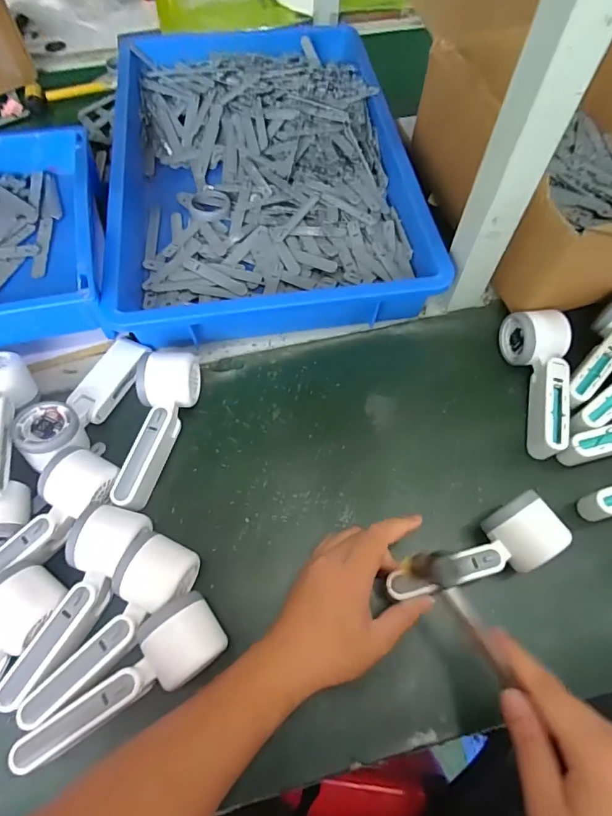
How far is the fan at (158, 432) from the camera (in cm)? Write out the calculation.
Edges: (175, 350), (140, 510)
True size ~ 16.9 cm
Apparent size = sqrt((175 - 140)**2 + (510 - 350)**2) = 164 px
Focal length ~ 440 px
Depth = focal length * true size / apparent size = 440 * 16.9 / 164 = 45.3 cm
